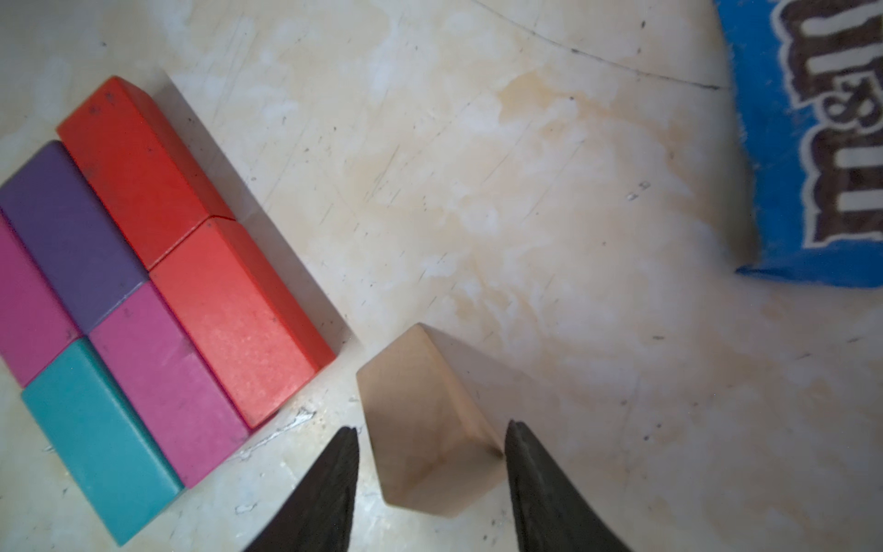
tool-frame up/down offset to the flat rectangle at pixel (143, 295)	Up 1.3 inches
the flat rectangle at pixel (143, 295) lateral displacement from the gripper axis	Left 3.8 inches
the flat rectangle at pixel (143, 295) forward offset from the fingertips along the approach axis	1.0 inches
